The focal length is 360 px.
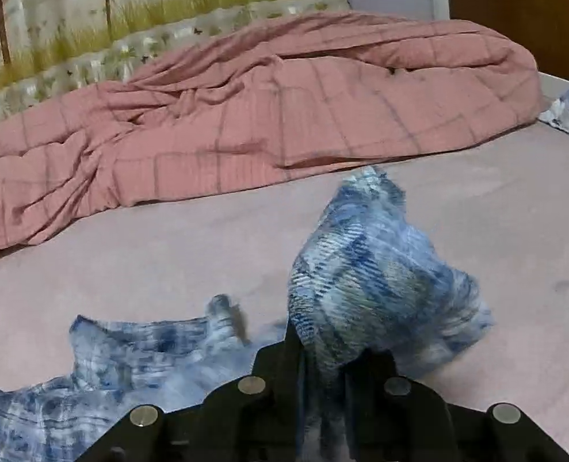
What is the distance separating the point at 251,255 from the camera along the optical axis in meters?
0.451

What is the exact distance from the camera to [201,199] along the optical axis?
0.597 metres

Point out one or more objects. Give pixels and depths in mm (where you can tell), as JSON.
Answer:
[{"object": "shirt", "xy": [370, 275]}, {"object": "crumpled pink plaid quilt", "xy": [237, 119], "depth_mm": 583}]

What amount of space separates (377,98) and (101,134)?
22.95 inches

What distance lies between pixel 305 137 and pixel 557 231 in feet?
1.359

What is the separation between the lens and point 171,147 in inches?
23.40

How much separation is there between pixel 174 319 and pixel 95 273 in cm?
19.8

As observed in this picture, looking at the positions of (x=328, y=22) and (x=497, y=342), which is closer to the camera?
(x=497, y=342)

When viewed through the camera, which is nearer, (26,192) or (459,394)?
(459,394)

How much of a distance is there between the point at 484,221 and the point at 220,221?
37.4 cm

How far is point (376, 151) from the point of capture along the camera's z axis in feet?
1.868

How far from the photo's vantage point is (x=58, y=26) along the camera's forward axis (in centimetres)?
90.2

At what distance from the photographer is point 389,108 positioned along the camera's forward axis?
0.596 metres

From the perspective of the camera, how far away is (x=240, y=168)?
589 mm

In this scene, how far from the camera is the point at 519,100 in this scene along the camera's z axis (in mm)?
565

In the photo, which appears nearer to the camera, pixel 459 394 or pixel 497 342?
pixel 459 394

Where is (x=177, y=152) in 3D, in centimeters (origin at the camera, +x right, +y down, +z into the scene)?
(-18.8, -13.4, 59.0)

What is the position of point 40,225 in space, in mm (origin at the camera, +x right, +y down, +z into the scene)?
(-506, -10, 606)
